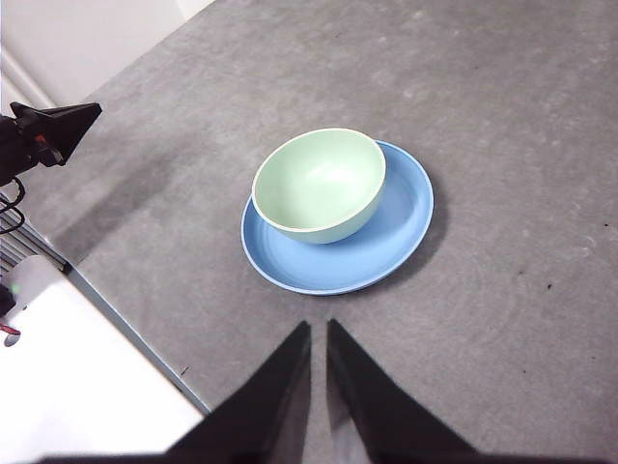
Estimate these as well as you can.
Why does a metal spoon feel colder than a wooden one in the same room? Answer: Metal conducts heat away from your hand faster than wood does, so it feels colder even at the same temperature.
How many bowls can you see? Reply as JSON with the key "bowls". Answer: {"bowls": 1}
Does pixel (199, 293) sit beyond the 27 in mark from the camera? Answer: Nope
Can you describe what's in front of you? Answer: I see a mostly bare, dark grey surface with some dishware resting on it: a pale green bowl sitting tilted on a blue plate. At the left edge there is a black gripper-like device with a cable, near a white surface. Blurry dark shapes, probably parts of my own gripper, show at the bottom.
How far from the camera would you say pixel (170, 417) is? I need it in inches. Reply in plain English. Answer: Seen from the camera, pixel (170, 417) lies at a depth of 14.9 in.
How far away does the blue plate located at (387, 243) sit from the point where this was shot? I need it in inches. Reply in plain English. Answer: The distance between the lens and the blue plate located at (387, 243) is 16.7 in.
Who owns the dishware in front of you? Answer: I can't tell who owns it just from looking at this photo.
